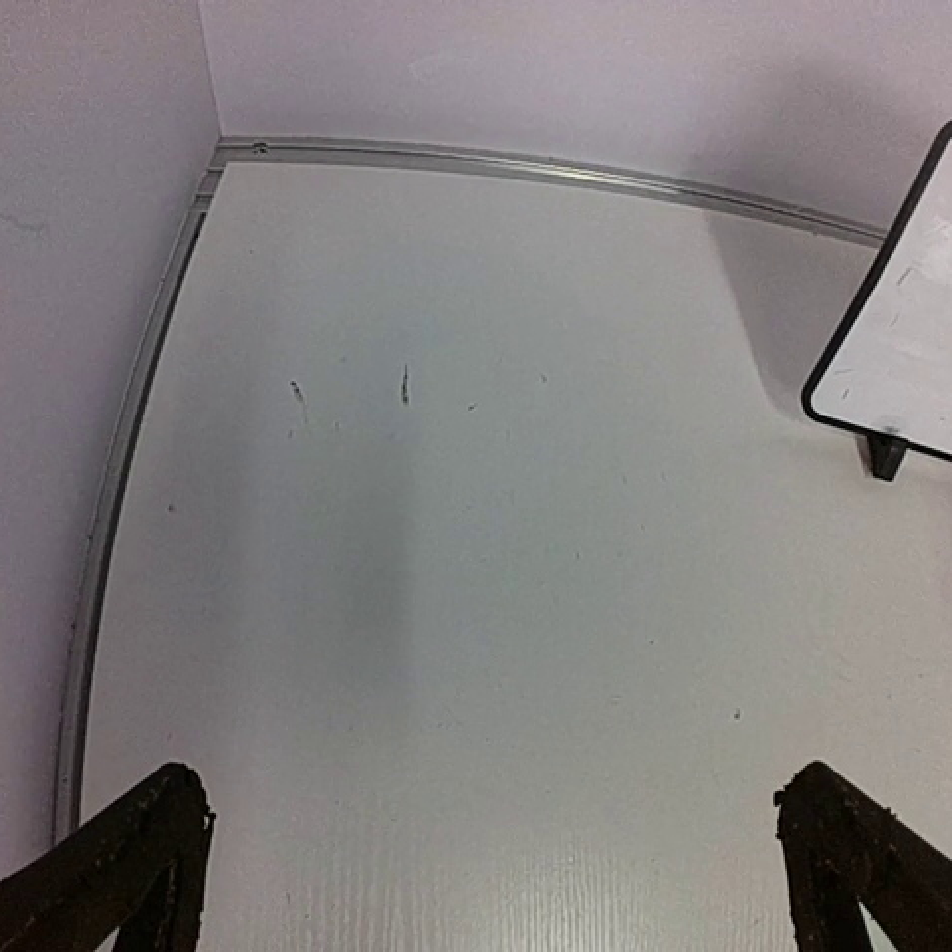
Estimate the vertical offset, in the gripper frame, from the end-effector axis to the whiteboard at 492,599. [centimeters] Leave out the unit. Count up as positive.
-12.4

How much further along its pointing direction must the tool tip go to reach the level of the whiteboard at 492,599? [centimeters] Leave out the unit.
21.8

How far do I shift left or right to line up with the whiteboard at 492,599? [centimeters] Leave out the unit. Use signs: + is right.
-0.5

